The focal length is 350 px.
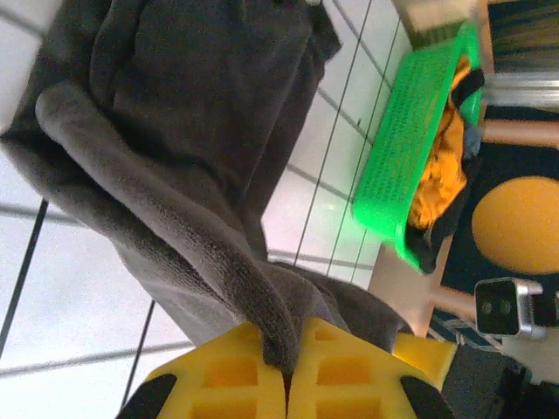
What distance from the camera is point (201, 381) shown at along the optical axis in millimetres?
62

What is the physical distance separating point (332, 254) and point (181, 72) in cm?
35.9

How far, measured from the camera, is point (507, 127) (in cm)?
68.1

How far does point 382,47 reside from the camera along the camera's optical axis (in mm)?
512

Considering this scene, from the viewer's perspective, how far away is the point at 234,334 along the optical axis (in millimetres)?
81

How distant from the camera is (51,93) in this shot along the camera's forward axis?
190 mm

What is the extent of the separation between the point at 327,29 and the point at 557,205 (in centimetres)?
55.2

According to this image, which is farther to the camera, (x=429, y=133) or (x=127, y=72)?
(x=429, y=133)

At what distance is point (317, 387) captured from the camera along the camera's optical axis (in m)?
0.06

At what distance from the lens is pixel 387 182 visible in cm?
49.8

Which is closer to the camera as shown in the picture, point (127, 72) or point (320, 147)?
point (127, 72)

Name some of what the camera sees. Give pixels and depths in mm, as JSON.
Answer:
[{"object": "cloth", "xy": [201, 113], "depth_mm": 270}]

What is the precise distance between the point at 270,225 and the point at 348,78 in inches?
8.98

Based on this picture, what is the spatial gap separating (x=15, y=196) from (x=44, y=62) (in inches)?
3.07

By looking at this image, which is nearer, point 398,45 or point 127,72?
point 127,72

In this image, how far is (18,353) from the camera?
21.5cm

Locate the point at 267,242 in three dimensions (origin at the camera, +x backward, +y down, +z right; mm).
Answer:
(-394, 35, -12)

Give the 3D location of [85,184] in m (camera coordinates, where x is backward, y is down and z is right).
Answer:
(-0.182, -0.014, -0.102)
